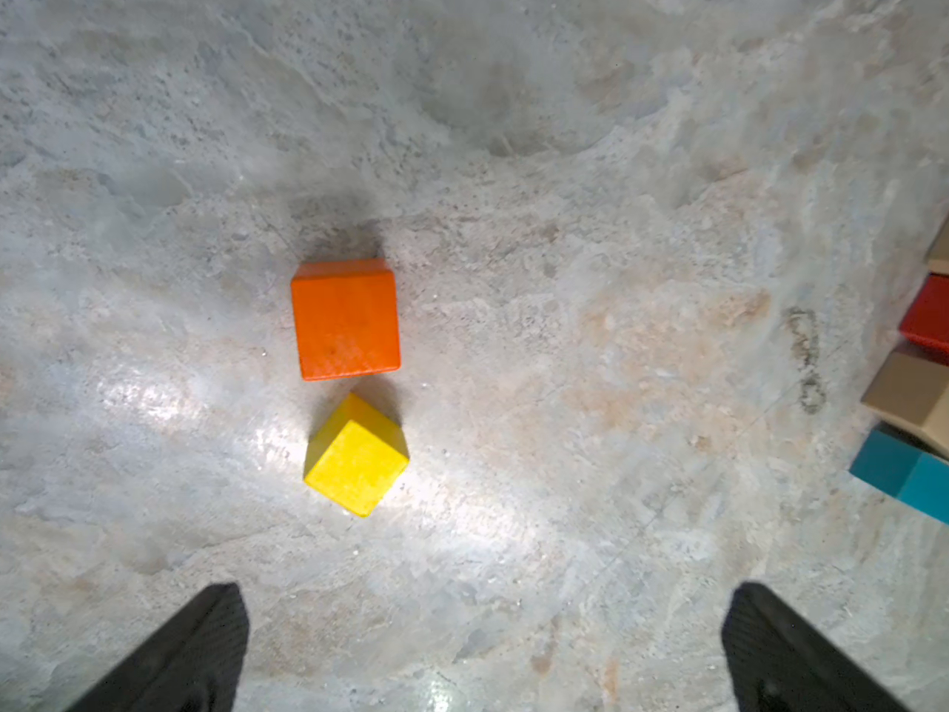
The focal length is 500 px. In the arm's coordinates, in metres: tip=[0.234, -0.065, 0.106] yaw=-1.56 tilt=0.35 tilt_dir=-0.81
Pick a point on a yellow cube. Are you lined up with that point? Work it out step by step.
Yellow cube: pixel (354, 453)
Spot straight below the gripper: (413, 406)
Gap right in the picture ≈ -0.022 m
Gap up in the picture ≈ -0.004 m
Picture right, in the arm's axes = (cos(yaw), sin(yaw)) = (cos(-1.56), sin(-1.56)) = (0.011, -1.000)
Picture up, in the arm's axes = (-sin(yaw), cos(yaw)) = (1.000, 0.011)
Move = gap right × picture right + gap up × picture up = -0.022 × (0.011, -1.000) + (-0.004) × (1.000, 0.011) = (-0.004, 0.022) m
New position = tip + move = (0.234, -0.065) + (-0.004, 0.022) = (0.230, -0.043) m
Length of the move = √((-0.004)² + 0.022²) = 0.022 m
Lined up (within 0.02 m)? 0.022 ≥ 0.02, so no
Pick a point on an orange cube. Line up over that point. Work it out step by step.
Orange cube: pixel (344, 317)
Spot straight below the gripper: (413, 406)
Gap right in the picture ≈ -0.023 m
Gap up in the picture ≈ 0.039 m
Picture right, in the arm's axes = (cos(yaw), sin(yaw)) = (cos(-1.56), sin(-1.56)) = (0.011, -1.000)
Picture up, in the arm's axes = (-sin(yaw), cos(yaw)) = (1.000, 0.011)
Move = gap right × picture right + gap up × picture up = -0.023 × (0.011, -1.000) + 0.039 × (1.000, 0.011) = (0.039, 0.023) m
New position = tip + move = (0.234, -0.065) + (0.039, 0.023) = (0.273, -0.042) m
Length of the move = √(0.039² + 0.023²) = 0.045 m
Lined up before moving (within 0.02 m)? 0.045 ≥ 0.02, so no
